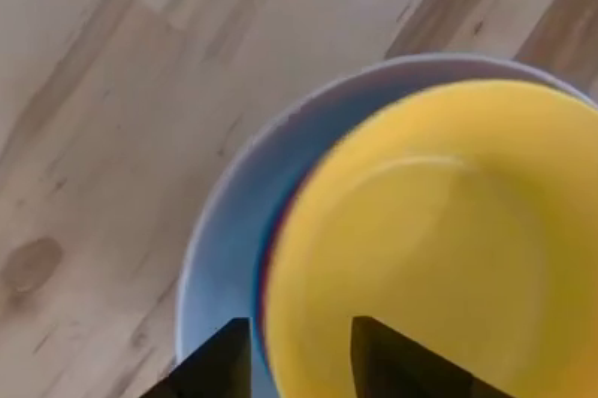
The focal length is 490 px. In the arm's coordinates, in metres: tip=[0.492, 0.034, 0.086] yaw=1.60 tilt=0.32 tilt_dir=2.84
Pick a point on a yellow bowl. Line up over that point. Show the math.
Yellow bowl: pixel (483, 228)
Going straight down, the gripper lands at: (294, 321)
Error right in the picture ≈ 0.067 m
Error up in the picture ≈ 0.024 m
Picture right, in the arm's axes = (cos(yaw), sin(yaw)) = (cos(1.60), sin(1.60)) = (-0.029, 1.000)
Picture up, in the arm's axes = (-sin(yaw), cos(yaw)) = (-1.000, -0.029)
Move = error right · picture right + error up · picture up = 0.067 · (-0.029, 1.000) + 0.024 · (-1.000, -0.029) = (-0.026, 0.066) m
New position = tip + move = (0.492, 0.034) + (-0.026, 0.066) = (0.466, 0.100) m
Length of the move = √((-0.026)² + 0.066²) = 0.071 m
Lined up to begin with (within 0.02 m)? 0.071 ≥ 0.02, so no
